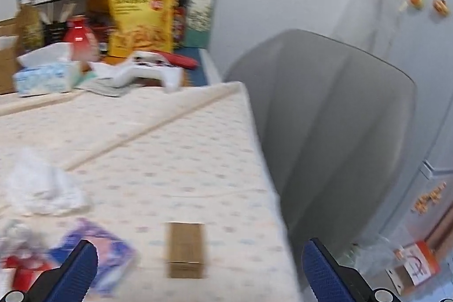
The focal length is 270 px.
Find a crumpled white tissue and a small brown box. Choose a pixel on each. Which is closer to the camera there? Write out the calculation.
Crumpled white tissue: at (44, 185), depth ~ 24.9 cm
Small brown box: at (185, 249), depth ~ 22.3 cm
Compare the depths: 22.3 < 24.9
Closer to the camera: small brown box
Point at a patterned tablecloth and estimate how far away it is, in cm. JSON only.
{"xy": [154, 172], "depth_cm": 34.0}
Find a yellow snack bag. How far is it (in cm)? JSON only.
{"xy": [143, 9], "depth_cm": 66.3}
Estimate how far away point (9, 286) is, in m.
0.174
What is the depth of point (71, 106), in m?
0.472
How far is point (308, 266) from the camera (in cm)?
10.6
